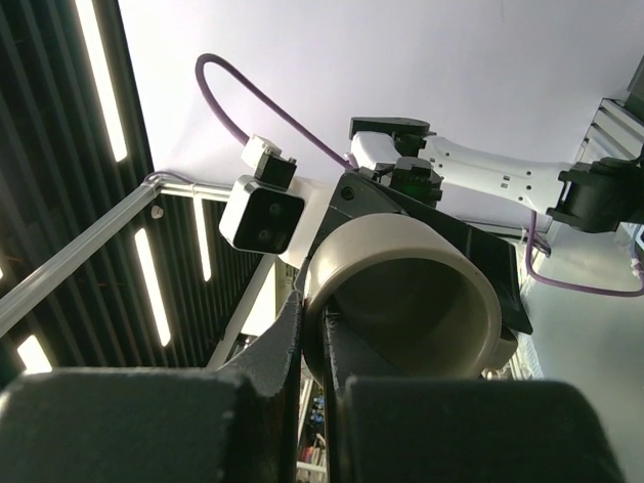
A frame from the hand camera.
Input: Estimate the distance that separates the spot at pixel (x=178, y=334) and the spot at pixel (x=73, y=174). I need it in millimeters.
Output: I get 1830 mm.
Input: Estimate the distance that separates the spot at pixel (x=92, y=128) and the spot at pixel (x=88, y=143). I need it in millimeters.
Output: I get 105 mm.
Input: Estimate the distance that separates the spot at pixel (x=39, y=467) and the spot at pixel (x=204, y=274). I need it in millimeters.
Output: I get 4115 mm.
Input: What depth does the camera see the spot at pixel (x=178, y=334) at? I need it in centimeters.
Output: It's roughly 381.9 cm from the lens.
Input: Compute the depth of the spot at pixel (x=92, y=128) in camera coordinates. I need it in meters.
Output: I'd estimate 2.601 m.
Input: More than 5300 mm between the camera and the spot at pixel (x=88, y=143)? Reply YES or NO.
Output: NO
